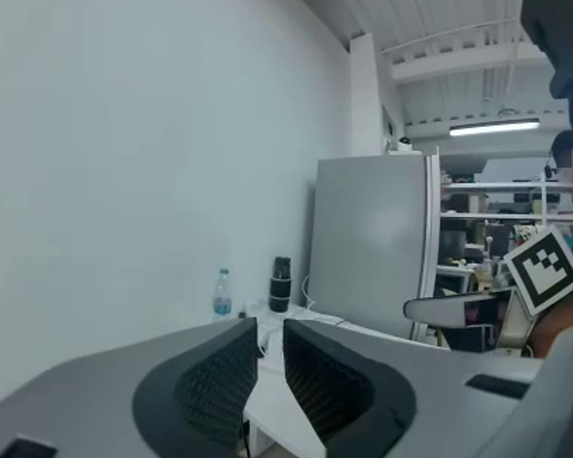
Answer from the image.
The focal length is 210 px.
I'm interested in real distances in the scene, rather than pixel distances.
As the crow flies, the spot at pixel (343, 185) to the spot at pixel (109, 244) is 92.6 centimetres.
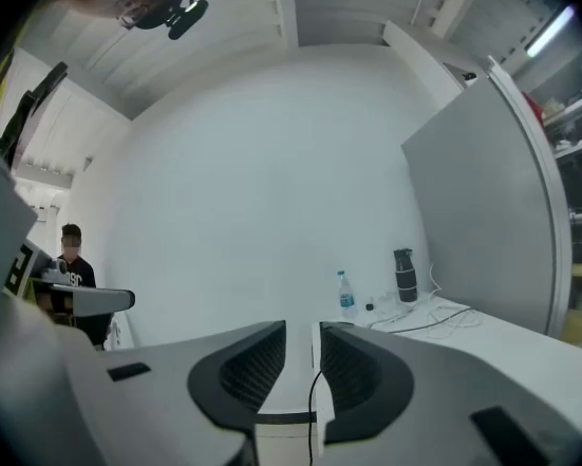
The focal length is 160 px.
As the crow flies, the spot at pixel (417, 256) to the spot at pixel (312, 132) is 86.1 centimetres.
